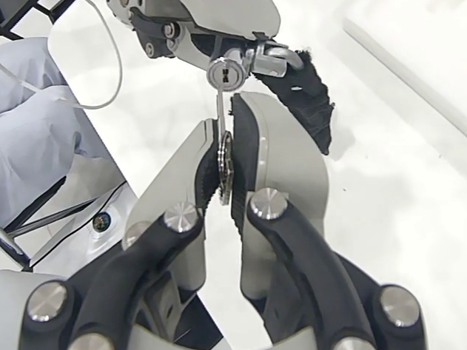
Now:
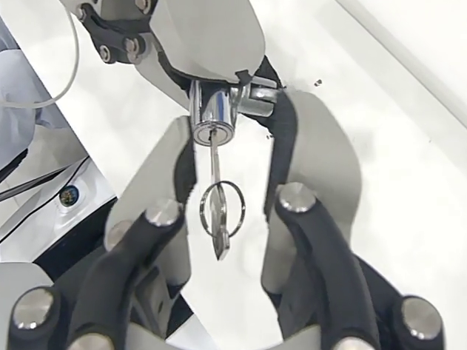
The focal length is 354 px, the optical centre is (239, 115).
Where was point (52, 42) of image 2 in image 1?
[95, 72]
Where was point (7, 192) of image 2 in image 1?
[44, 220]
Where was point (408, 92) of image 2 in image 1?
[416, 111]
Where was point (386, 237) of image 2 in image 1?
[402, 249]
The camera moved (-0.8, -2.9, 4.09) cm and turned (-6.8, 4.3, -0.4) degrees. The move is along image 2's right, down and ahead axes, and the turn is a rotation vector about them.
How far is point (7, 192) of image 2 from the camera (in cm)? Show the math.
Same point in image 1: (44, 220)
Lens distortion: too large to triangulate
Depth ≈ 86.3 cm
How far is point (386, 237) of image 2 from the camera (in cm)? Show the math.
Same point in image 1: (402, 249)
Lens distortion: small
Without the rotation = (402, 249) rotated by (6.8, -4.3, 0.4) degrees = (365, 201)
Disparity in y = 201 - 237 = -36 px
Pixels from centre = 201 - 115 = 86 px
Depth = (focal length · move down - pixels from centre · move ahead) / disparity = (354 · (-2.9) - 86 · 4.09) / (-36) = (-1026.6 - 351.74) / (-36) = -1378.34 / (-36) = 38.3 cm
